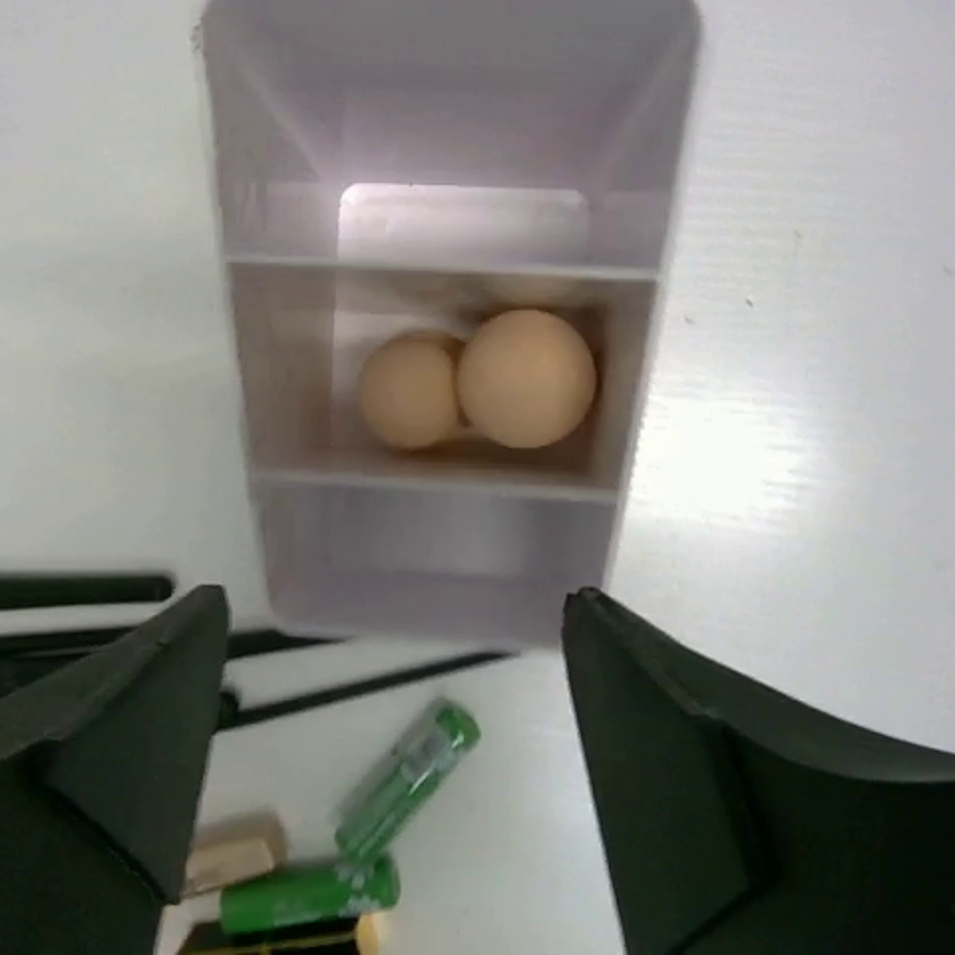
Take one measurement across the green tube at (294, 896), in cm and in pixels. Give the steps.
Actual size ~ 7.0 cm
Edge pixels: (220, 909), (398, 880)
Size in the image = sqrt((398 - 220)**2 + (909 - 880)**2) = 180 px
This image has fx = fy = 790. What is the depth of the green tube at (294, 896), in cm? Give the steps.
Depth = focal length * actual size / size in the image = 790 * 7.0 / 180 = 30.7 cm
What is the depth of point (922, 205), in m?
0.26
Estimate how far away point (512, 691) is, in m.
0.29
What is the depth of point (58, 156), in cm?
28.2
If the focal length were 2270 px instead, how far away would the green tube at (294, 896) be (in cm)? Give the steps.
Depth = focal length * actual size / size in the image = 2270 * 7.0 / 180 = 88.3 cm
